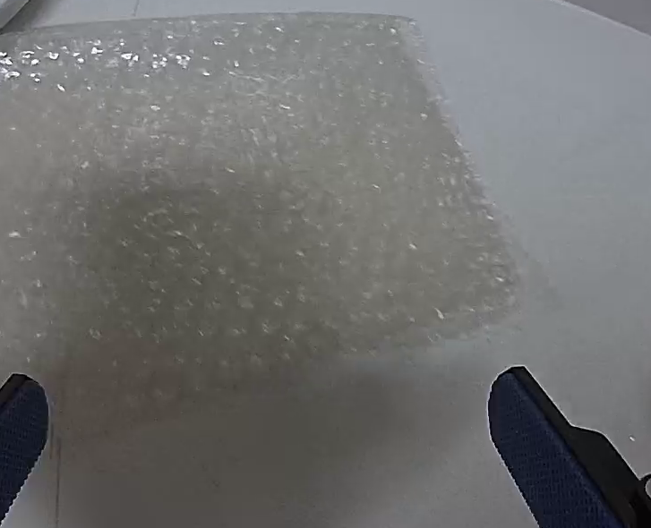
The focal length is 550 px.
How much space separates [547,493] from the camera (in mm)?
86

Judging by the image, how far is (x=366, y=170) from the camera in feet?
0.792

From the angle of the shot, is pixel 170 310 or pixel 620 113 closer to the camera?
pixel 170 310

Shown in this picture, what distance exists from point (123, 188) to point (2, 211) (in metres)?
0.050

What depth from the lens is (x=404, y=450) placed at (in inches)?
7.70

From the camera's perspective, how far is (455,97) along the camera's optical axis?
285mm

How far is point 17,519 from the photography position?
14.7 cm

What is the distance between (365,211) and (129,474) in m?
0.140

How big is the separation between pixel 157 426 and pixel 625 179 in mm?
293

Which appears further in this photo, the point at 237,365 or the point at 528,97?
the point at 528,97

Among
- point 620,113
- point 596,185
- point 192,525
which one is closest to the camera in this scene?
point 192,525

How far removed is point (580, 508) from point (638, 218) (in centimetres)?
26.7

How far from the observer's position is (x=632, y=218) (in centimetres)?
28.8

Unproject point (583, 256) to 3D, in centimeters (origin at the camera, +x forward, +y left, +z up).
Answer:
(26.3, -13.4, 0.2)

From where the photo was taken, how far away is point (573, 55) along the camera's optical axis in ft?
1.130

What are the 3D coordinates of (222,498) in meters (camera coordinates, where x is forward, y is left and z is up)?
(0.171, 0.033, -0.079)

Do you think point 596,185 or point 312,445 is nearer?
point 312,445

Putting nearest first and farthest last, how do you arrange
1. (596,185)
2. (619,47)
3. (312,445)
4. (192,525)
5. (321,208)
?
(192,525)
(312,445)
(321,208)
(596,185)
(619,47)

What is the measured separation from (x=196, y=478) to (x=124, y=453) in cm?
2.6

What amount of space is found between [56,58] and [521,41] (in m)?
0.283

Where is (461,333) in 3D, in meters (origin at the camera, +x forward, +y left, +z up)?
(0.223, -0.057, -0.029)

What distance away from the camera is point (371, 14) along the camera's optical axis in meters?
0.294

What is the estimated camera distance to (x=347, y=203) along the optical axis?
232 mm
